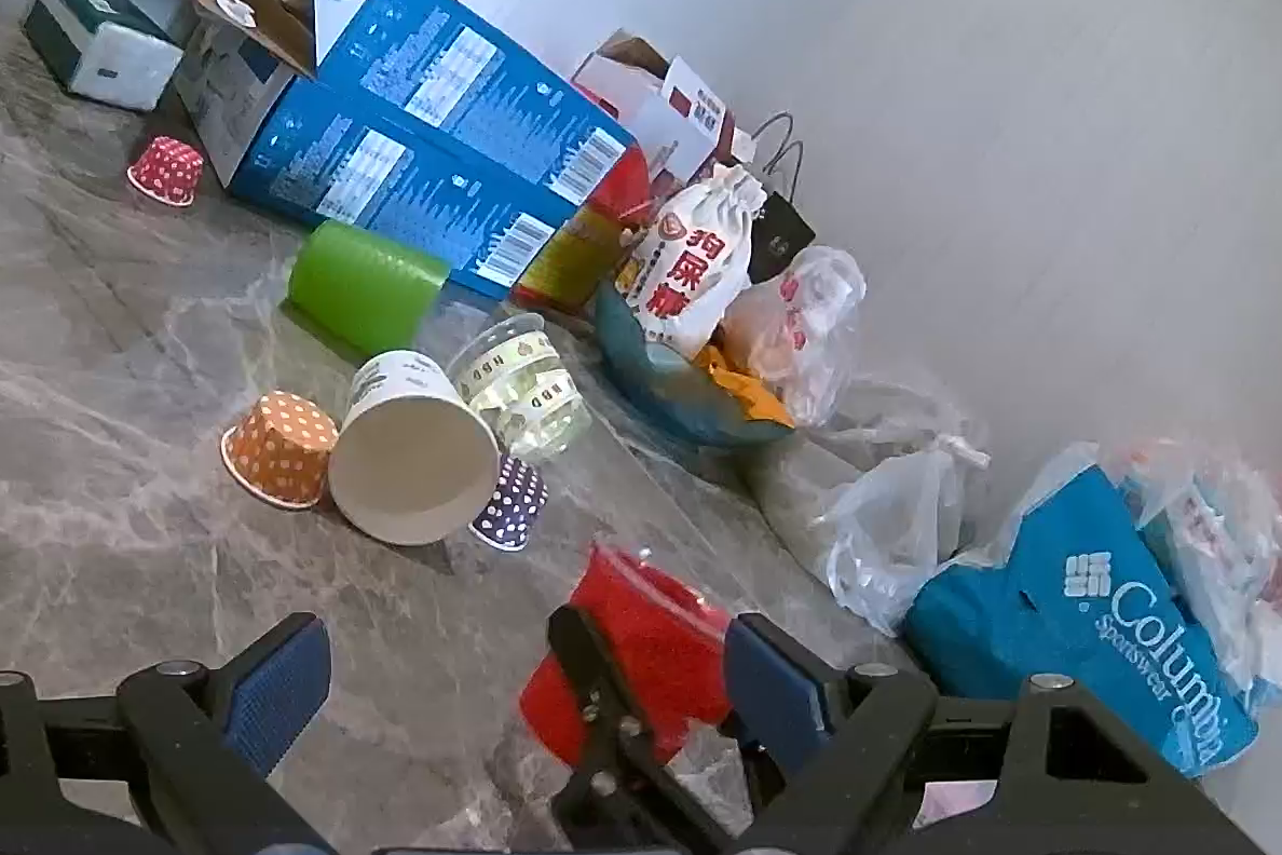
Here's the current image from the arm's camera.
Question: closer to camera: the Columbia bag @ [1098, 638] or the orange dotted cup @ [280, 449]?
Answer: The orange dotted cup is the nearer one.

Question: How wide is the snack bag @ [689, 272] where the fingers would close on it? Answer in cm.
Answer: 10.4 cm wide.

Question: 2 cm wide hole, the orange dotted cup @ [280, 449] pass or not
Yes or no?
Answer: No

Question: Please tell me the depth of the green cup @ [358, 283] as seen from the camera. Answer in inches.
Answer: Roughly 17.3 in.

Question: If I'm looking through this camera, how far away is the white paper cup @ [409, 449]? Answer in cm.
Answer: The white paper cup @ [409, 449] sits about 32.5 cm away.

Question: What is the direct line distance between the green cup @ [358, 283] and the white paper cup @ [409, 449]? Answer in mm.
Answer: Approximately 154 mm.

